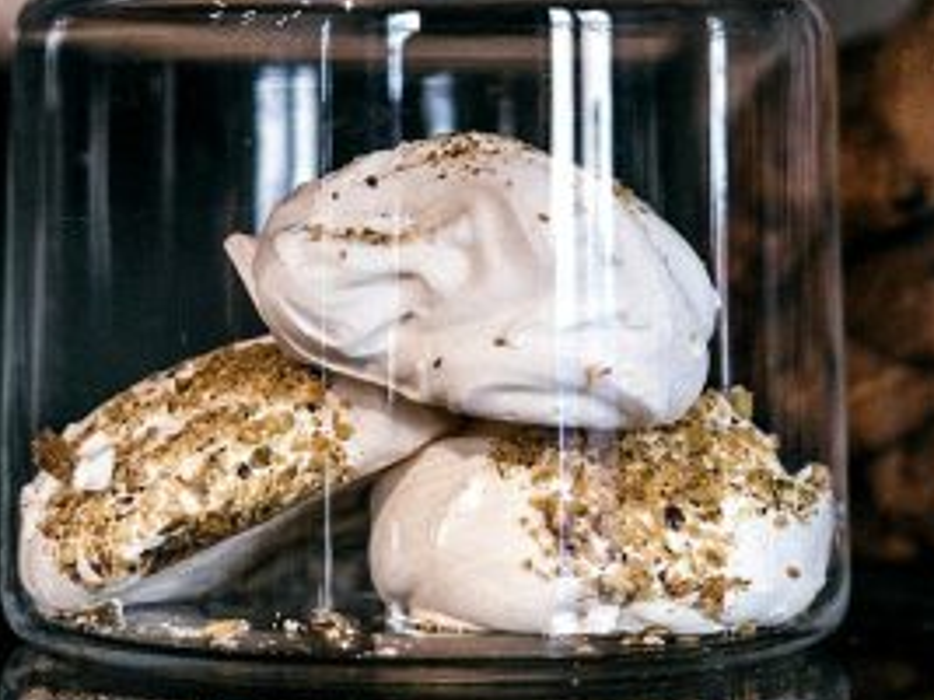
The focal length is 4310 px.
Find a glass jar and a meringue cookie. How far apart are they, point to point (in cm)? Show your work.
Glass jar: at (425, 148), depth ≈ 77.9 cm
Meringue cookie: at (487, 285), depth ≈ 75.6 cm
Difference across the image ≈ 2.4 cm
Depth difference = 77.9 − 75.6 = 2.3 cm
Distance = √(difference across the image² + depth difference²) = √(2.4² + 2.3²) = 3.3 cm
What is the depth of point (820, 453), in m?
0.818
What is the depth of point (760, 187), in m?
0.844
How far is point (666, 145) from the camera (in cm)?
80.3
